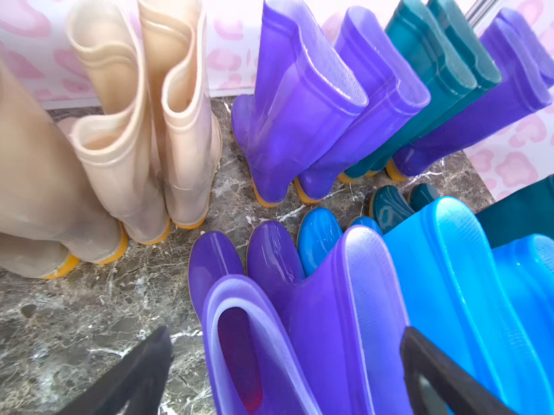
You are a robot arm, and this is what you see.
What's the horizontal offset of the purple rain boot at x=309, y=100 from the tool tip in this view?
right 0.025 m
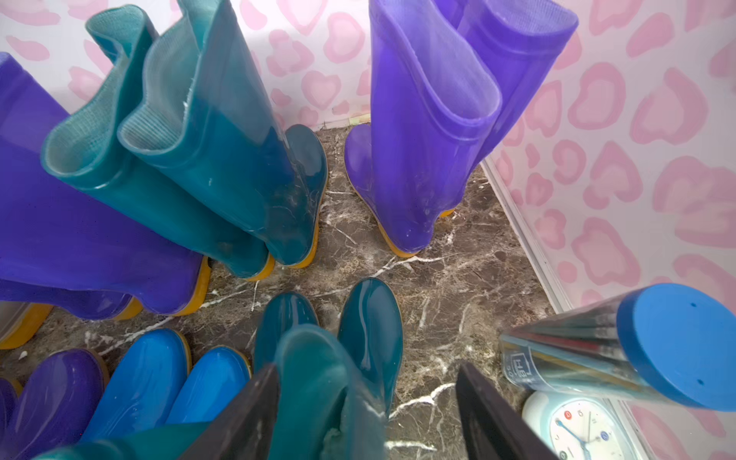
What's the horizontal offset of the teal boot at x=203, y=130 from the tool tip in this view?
left 0.101 m
